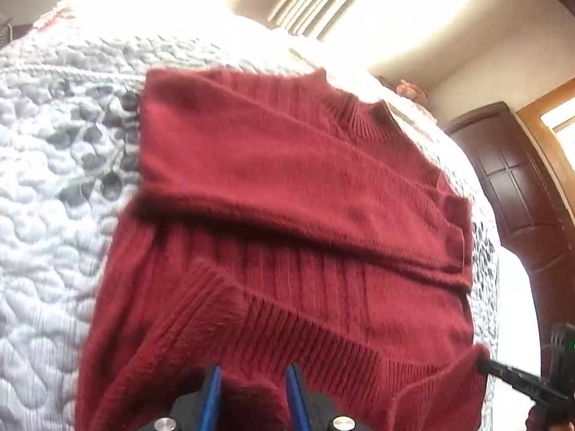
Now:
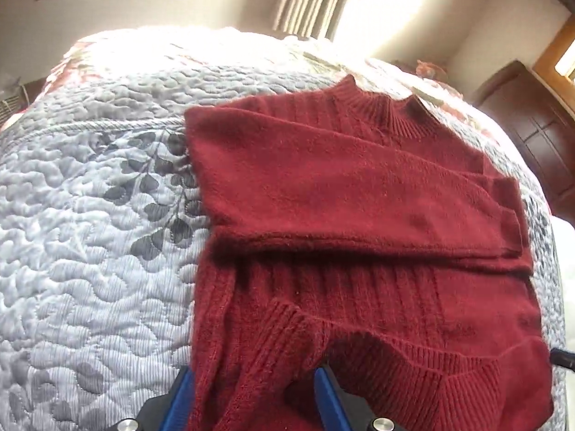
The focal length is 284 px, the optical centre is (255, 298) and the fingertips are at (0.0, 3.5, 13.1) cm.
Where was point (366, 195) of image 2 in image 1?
[308, 180]
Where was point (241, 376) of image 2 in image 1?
[146, 337]
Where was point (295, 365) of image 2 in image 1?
[206, 335]
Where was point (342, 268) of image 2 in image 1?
[267, 245]
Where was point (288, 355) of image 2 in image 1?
[199, 323]
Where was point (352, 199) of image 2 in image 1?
[292, 182]
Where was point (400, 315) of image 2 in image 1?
[322, 304]
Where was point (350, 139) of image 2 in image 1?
[304, 126]
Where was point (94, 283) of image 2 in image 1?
[16, 222]
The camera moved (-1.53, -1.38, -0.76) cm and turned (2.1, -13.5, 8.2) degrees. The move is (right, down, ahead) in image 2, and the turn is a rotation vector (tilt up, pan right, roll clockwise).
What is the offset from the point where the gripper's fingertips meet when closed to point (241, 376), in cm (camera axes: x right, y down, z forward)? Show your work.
Match in image 1: (146, 337)
Lens distortion: too large to triangulate
Estimated depth ~ 16.6 cm
Right of the camera = (x - centre x) * depth / focal length = (241 - 255) * 16.6 / 284 = -0.8 cm
Down from the camera = (y - centre y) * depth / focal length = (376 - 298) * 16.6 / 284 = 4.6 cm
From the fingertips = (right, down, depth) - fingertips = (-0.8, 4.6, 16.6) - (0.0, 3.5, 13.1) = (-0.8, 1.1, 3.5) cm
Between the fingers? no
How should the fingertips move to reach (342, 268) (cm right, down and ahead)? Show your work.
Match in image 1: (267, 245)
Lens distortion: small
Corrected for the turn = (267, 245) rotated by (-2.1, 13.5, -8.2) degrees = (328, 248)
Shift in y = 248 - 268 = -20 px
Pixels from centre = 248 - 298 = -50 px
Depth = (focal length * move down - pixels from centre * move ahead) / shift = (284 * (-1.38) - (-50) * (-0.76)) / (-20) = (-391.92 - 38) / (-20) = -429.92 / (-20) = 21.5 cm
Right of the camera ~ 6.9 cm
Down from the camera ~ -2.4 cm
From the fingertips = (right, down, depth) - fingertips = (6.9, -2.4, 21.5) - (0.0, 3.5, 13.1) = (6.9, -5.9, 8.4) cm
Between the fingers? no
